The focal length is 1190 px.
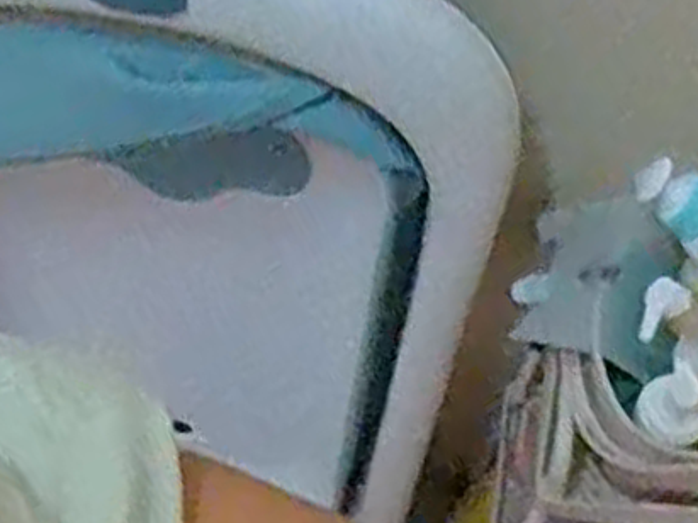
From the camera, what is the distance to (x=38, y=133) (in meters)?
0.796

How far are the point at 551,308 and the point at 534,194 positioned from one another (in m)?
0.088

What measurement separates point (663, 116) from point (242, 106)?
29.4 cm

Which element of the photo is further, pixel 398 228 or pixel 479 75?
pixel 398 228

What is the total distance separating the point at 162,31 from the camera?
29.07 inches

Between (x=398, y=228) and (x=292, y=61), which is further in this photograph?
(x=398, y=228)

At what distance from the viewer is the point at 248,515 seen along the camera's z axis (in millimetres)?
288

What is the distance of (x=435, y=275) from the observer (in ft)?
3.064

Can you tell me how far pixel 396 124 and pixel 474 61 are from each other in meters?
0.072

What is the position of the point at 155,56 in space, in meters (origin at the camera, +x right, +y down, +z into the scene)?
(-0.123, -0.130, 0.754)

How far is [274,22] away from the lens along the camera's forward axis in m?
0.754

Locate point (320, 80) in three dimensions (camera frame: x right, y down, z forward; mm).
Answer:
(-20, -121, 804)

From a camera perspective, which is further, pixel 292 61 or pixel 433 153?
pixel 433 153

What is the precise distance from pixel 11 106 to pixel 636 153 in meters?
0.436

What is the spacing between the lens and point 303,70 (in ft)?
2.597

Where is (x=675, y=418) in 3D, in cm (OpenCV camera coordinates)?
(20.5, 9.9, 75.6)

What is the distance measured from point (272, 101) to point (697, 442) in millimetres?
359

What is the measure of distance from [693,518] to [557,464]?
110 millimetres

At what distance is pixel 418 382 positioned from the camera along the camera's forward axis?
984mm

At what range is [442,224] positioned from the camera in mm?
906

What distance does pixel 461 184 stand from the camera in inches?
34.79
